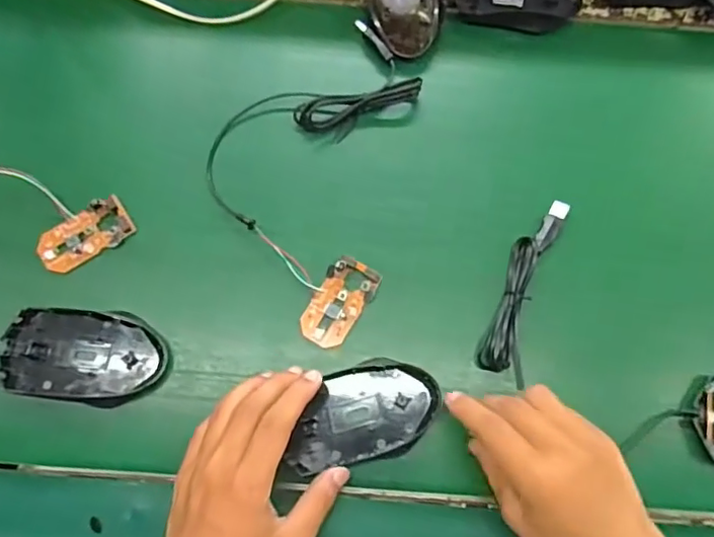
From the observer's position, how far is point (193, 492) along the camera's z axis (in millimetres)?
354

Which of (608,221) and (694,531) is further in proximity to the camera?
(608,221)

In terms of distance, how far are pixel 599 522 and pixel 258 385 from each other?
0.220 meters

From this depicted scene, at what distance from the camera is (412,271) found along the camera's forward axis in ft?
1.494

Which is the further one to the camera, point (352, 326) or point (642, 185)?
point (642, 185)

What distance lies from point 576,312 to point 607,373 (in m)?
0.085

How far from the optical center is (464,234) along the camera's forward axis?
0.460 metres

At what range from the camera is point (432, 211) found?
1.528 ft

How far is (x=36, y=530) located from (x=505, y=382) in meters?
0.332

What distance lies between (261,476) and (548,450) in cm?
16.8

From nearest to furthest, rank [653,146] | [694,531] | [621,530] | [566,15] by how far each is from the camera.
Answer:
[621,530] → [694,531] → [566,15] → [653,146]

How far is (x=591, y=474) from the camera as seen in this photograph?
314 mm

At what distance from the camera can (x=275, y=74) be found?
59.6 cm

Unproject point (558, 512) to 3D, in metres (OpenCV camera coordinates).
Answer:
(0.113, 0.136, 0.319)

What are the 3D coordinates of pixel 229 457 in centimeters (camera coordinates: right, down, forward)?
(-7.6, 11.4, 35.1)

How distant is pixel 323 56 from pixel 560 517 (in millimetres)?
467

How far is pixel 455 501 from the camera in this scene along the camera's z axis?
39.5 centimetres

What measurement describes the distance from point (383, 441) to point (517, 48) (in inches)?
19.92

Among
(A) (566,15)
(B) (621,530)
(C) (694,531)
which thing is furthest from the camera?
(A) (566,15)

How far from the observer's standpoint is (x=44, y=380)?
414mm

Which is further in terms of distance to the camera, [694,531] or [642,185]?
[642,185]

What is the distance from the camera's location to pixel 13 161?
0.594 m

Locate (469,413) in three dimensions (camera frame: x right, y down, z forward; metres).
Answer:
(0.072, 0.092, 0.363)
